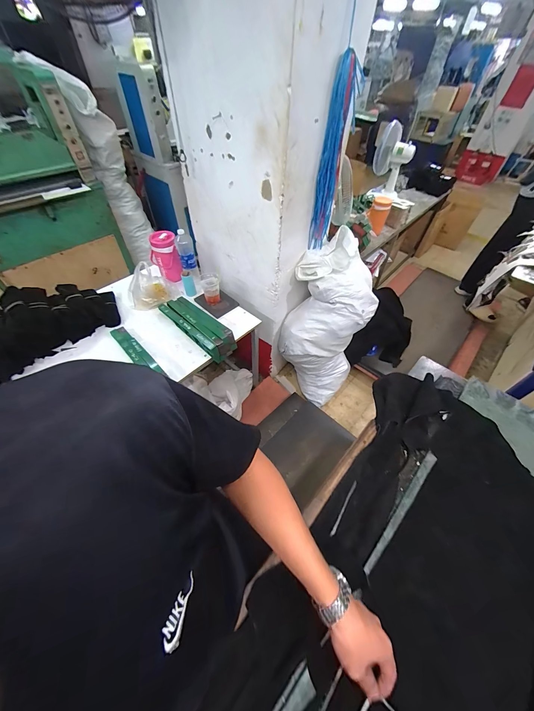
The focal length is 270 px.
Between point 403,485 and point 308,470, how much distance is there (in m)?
0.90

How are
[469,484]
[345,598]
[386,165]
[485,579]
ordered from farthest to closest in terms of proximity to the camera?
[386,165], [469,484], [485,579], [345,598]

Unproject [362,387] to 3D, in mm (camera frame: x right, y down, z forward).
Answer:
(713, 239, 1992)

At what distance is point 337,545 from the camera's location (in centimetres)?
54.1

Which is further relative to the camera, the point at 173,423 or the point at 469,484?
the point at 469,484

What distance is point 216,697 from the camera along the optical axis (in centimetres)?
38.6

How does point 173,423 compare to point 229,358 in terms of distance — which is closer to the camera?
point 173,423

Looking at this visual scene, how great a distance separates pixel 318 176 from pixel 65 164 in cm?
146.6

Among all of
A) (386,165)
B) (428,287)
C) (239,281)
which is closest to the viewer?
(239,281)

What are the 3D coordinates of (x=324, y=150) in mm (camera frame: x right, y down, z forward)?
(222, -789, 1021)

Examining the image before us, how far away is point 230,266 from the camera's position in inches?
58.86

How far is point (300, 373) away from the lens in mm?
1863

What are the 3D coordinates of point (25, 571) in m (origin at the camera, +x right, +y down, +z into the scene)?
(-0.129, 0.116, 0.142)

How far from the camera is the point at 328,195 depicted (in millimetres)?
1168

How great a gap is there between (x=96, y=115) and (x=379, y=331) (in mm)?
2454

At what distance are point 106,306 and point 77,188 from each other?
37.14 inches

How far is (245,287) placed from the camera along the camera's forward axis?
1555 millimetres

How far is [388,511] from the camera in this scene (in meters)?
0.58

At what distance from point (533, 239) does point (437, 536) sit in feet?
5.17

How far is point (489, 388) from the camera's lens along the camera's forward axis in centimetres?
76.6

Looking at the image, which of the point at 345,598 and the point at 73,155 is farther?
the point at 73,155

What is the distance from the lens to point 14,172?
1333 millimetres

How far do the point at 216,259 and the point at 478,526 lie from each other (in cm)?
150.8
